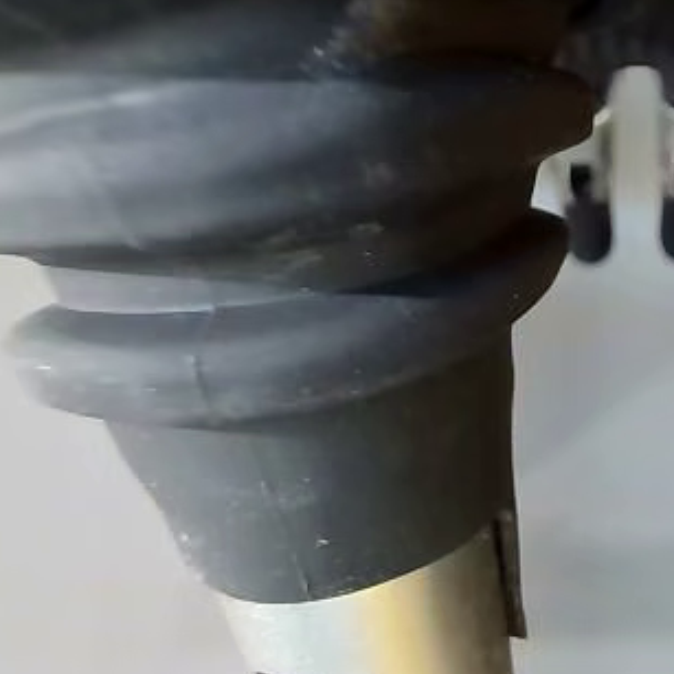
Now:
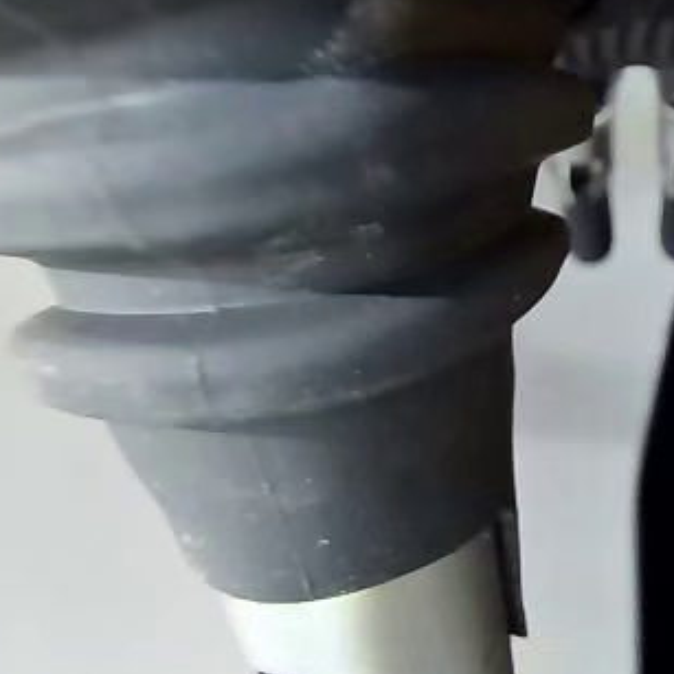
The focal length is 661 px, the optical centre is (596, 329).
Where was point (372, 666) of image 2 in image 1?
moved
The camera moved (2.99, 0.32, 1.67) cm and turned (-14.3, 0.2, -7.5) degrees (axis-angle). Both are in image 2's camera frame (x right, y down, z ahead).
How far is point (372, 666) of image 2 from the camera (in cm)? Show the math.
Same point in image 1: it moved, so can't triangulate
Depth ≈ 7.2 cm
